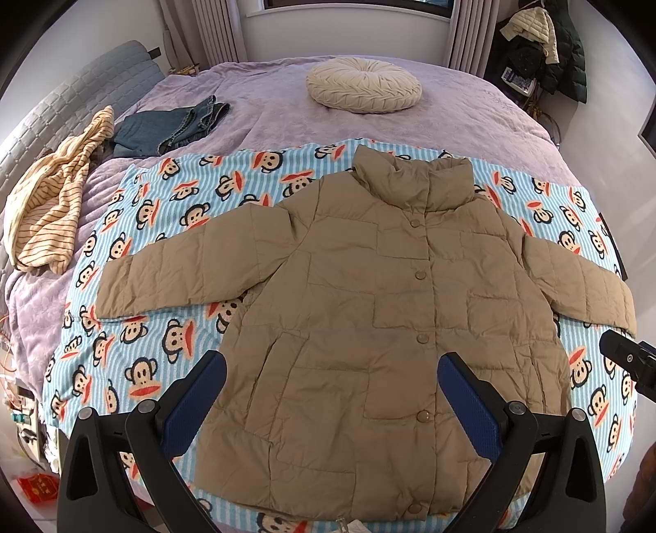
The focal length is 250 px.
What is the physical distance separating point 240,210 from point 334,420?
381 millimetres

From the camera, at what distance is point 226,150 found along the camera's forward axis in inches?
22.94

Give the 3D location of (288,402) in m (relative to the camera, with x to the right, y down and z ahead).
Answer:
(-0.053, 0.153, 0.287)

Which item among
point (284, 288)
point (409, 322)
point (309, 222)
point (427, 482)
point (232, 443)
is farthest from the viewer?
point (309, 222)

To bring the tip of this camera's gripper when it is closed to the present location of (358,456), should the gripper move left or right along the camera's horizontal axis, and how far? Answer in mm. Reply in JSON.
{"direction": "right", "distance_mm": 33}

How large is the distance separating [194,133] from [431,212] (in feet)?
2.46

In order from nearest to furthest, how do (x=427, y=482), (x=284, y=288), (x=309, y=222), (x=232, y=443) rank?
(x=427, y=482), (x=232, y=443), (x=284, y=288), (x=309, y=222)

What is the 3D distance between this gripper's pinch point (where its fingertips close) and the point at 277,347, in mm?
213

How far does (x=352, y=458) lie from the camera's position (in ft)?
0.80

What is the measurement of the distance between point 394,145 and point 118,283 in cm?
69.9

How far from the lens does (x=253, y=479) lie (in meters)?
0.23

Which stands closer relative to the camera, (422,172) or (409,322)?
(409,322)

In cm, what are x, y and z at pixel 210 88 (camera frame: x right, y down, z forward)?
(-58.6, -93.0, 86.2)

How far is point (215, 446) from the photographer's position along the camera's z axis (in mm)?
247

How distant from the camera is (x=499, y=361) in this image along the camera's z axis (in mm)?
288

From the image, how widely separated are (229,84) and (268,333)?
1213 millimetres

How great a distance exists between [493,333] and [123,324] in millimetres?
659

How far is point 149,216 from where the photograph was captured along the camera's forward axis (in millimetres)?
471

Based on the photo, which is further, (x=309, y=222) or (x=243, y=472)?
(x=309, y=222)

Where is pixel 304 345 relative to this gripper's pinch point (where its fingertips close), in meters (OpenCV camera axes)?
(-0.035, 0.052, 0.194)

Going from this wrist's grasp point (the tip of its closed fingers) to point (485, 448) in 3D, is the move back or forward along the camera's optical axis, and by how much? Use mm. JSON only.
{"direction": "back", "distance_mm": 71}

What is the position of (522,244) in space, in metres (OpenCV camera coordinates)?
(0.376, -0.068, 0.385)

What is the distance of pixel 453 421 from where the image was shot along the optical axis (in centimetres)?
25.6

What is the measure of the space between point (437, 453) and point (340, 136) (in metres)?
0.67

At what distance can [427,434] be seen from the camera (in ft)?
0.82

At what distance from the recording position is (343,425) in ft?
0.88

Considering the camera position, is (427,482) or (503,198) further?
(503,198)
